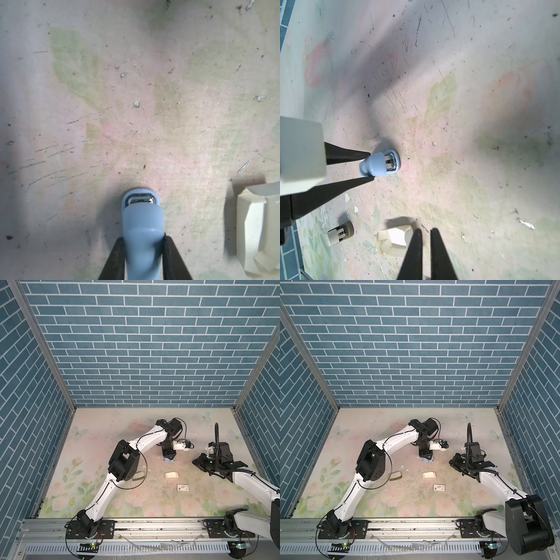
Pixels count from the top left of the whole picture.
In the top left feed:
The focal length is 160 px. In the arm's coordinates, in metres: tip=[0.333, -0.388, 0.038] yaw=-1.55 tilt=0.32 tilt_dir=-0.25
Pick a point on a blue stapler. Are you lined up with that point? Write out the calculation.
Blue stapler: at (142, 218)
Spot straight below the gripper: (141, 243)
Offset right in the picture ≈ 0.000 m
Offset up in the picture ≈ 0.016 m
Picture right, in the arm's axes = (cos(yaw), sin(yaw)) = (cos(-1.55), sin(-1.55)) = (0.021, -1.000)
Picture up, in the arm's axes = (-sin(yaw), cos(yaw)) = (1.000, 0.021)
Move = offset right · picture right + offset up · picture up = 0.000 · (0.021, -1.000) + 0.016 · (1.000, 0.021) = (0.016, 0.000) m
Goal = tip + move = (0.333, -0.388) + (0.016, 0.000) = (0.349, -0.388) m
Distance to move = √(0.016² + 0.000²) = 0.016 m
Lined up (within 0.02 m)? 0.016 < 0.02, so yes
